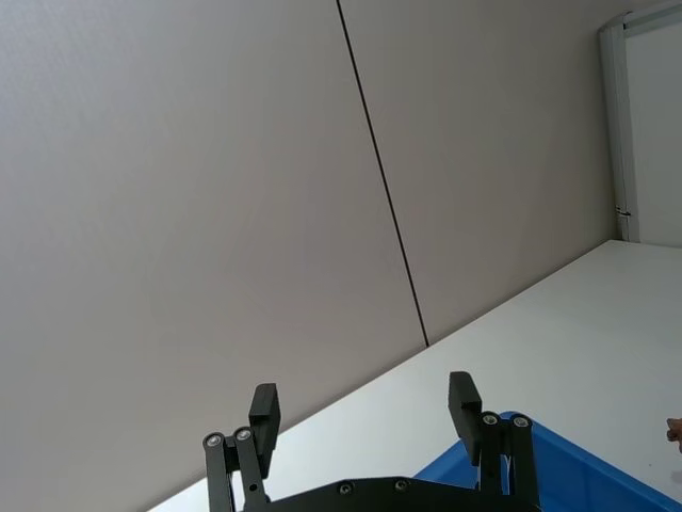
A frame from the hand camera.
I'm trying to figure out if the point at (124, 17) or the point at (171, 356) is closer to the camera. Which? The point at (124, 17)
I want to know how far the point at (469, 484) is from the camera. ~32.7 cm
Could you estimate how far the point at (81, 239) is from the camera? ~40.4 cm
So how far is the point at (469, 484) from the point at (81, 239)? ~41.0 cm
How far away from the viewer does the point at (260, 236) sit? ~48.2 cm
